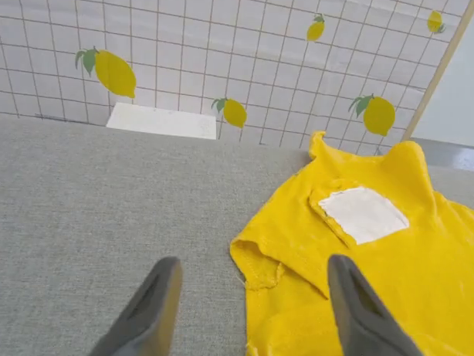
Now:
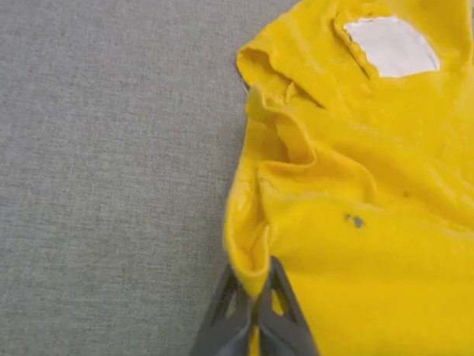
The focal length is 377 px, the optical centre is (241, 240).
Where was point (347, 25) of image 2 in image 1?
[321, 202]
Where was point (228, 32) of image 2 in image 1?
[219, 225]
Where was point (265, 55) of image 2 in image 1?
[255, 243]
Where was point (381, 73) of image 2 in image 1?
[358, 241]
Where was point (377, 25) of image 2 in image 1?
[347, 196]
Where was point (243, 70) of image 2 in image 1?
[236, 258]
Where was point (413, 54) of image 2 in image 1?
[383, 217]
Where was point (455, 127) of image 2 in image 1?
[436, 278]
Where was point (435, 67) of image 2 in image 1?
[405, 225]
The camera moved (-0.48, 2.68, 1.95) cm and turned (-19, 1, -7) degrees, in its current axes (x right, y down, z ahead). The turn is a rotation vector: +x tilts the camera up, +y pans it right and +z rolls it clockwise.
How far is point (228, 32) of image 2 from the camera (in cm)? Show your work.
Same point in image 1: (219, 225)
Lens distortion: small
Corrected for the turn = (219, 225) rotated by (19, -1, 7) degrees = (221, 90)
Shift in y = 90 - 32 = 58 px
Pixels from centre = 90 - 240 = -150 px
Depth = (focal length × move down - pixels from centre × move ahead) / shift = (377 × 2.68 - (-150) × 1.95) / 58 = (1010.36 - (-292.5)) / 58 = 1302.86 / 58 = 22.5 cm
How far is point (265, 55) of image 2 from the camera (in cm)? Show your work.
Same point in image 1: (255, 243)
Lens distortion: small
Corrected for the turn = (255, 243) rotated by (19, -1, 7) degrees = (256, 115)
Shift in y = 115 - 55 = 60 px
Pixels from centre = 115 - 240 = -125 px
Depth = (focal length × move down - pixels from centre × move ahead) / shift = (377 × 2.68 - (-125) × 1.95) / 60 = (1010.36 - (-243.75)) / 60 = 1254.11 / 60 = 20.9 cm
